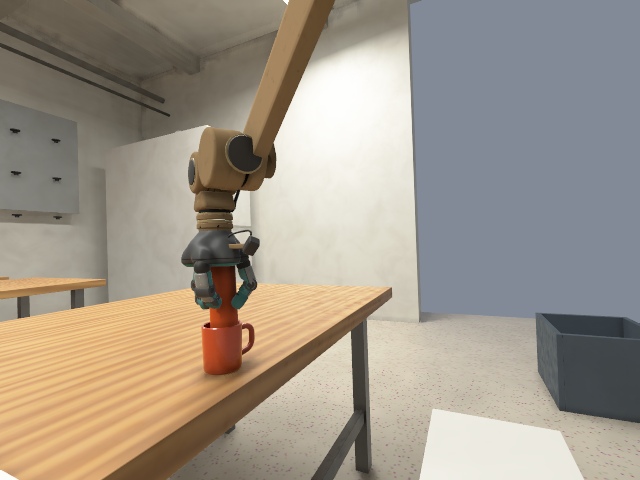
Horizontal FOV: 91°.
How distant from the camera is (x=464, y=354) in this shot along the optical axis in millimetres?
2802

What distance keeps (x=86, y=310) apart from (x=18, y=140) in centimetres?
457.9

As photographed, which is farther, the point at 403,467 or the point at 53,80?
the point at 53,80

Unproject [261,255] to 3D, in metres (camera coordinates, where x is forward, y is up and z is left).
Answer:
(4.892, -0.241, 0.909)

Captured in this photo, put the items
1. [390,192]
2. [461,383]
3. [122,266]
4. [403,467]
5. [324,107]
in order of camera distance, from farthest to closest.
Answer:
[122,266] → [324,107] → [390,192] → [461,383] → [403,467]

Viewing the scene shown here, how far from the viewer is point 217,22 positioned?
14.953 ft

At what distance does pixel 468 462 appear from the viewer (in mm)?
772

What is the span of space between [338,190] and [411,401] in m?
2.921

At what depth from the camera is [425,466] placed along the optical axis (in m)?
0.764

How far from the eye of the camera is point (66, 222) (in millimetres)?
4838

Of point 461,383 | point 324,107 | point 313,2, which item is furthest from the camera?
point 324,107

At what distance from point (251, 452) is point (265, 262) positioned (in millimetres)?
3406

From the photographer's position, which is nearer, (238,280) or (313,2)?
(313,2)

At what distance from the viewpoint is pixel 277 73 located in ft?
1.211

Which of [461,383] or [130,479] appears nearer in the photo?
[130,479]

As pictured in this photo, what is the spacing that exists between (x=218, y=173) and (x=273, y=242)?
4420 mm

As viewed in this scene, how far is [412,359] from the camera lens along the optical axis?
2.725 meters

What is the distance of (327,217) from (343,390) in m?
2.615

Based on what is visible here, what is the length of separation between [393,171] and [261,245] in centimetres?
225.6

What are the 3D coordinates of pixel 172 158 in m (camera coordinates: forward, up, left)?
(4.293, 1.112, 2.012)

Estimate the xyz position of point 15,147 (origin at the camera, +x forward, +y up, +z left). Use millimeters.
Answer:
(4114, 1209, 3981)

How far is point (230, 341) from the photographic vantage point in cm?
53.9

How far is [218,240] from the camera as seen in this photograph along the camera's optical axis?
1.670 ft
